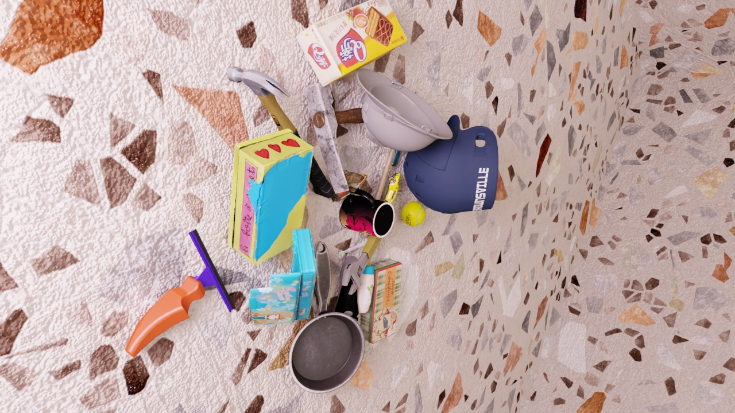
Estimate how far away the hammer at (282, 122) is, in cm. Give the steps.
Edges: (234, 66), (333, 197)
Actual size across the view ≈ 30.7 cm
Size in the image = sqrt((333 - 234)^2 + (197 - 66)^2) = 164 px
Focal length ≈ 530 px
Depth = focal length * actual size / size in the image = 530 * 30.7 / 164 = 99.2 cm
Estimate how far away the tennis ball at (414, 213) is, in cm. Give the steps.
Edges: (413, 201), (413, 226)
Actual size across the view ≈ 6.7 cm
Size in the image = 226 - 201 = 25 px
Depth = focal length * actual size / size in the image = 530 * 6.7 / 25 = 142.0 cm
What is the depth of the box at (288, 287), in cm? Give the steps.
Edges: (294, 230), (293, 322)
Actual size across the view ≈ 17.4 cm
Size in the image = sqrt((294 - 293)^2 + (322 - 230)^2) = 92 px
Depth = focal length * actual size / size in the image = 530 * 17.4 / 92 = 100.2 cm
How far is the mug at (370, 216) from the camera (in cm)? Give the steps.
Edges: (341, 204), (394, 220)
Actual size across the view ≈ 12.6 cm
Size in the image = sqrt((394 - 341)^2 + (220 - 204)^2) = 55 px
Depth = focal length * actual size / size in the image = 530 * 12.6 / 55 = 121.4 cm
